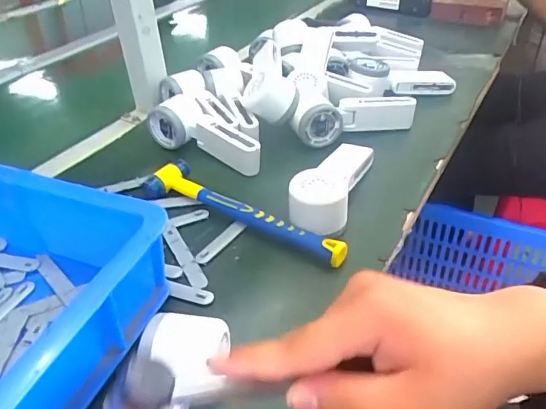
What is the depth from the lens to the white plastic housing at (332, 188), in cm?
51.9
